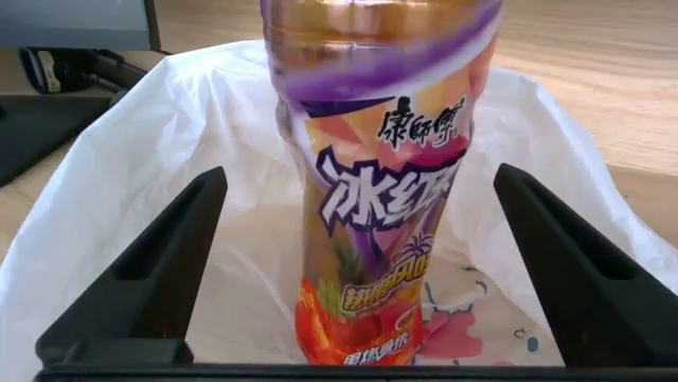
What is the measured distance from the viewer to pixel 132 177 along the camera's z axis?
14.5cm

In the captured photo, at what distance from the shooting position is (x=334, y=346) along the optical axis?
0.494 feet

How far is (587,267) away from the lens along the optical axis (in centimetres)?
7.8

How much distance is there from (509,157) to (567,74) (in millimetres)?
220

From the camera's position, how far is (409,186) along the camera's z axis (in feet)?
0.329

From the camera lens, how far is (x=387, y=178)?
0.321 feet

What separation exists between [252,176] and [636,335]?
0.174 m

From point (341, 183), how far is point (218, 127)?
0.309 feet

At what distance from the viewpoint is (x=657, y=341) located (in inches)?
2.44

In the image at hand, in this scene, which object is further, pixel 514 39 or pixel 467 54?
pixel 514 39

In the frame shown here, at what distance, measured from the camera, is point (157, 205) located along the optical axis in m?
0.159

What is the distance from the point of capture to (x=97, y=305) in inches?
2.66

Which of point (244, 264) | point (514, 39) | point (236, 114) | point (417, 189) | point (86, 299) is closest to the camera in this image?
point (86, 299)

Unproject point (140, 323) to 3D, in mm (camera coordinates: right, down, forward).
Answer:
(-37, 25, 66)

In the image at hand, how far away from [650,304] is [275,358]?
0.162 meters

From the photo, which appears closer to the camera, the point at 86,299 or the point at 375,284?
the point at 86,299

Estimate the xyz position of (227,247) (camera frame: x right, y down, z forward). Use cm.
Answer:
(-6.5, 3.5, 20.9)

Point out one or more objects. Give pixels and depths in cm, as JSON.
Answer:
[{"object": "shopping bag", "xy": [138, 180], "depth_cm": 14.7}, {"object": "bottle", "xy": [376, 212], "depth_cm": 10.6}]
